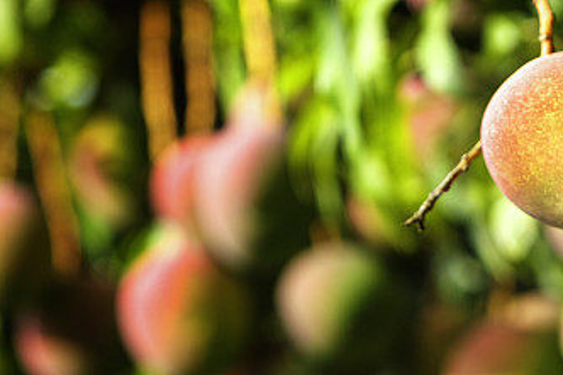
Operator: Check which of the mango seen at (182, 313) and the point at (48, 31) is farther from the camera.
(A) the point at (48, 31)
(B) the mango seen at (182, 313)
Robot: (A) the point at (48, 31)
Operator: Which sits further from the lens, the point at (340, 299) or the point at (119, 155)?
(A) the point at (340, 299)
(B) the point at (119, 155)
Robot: (B) the point at (119, 155)
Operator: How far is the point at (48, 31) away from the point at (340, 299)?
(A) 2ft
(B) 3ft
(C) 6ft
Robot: (A) 2ft
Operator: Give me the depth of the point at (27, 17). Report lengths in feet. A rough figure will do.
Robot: 6ft
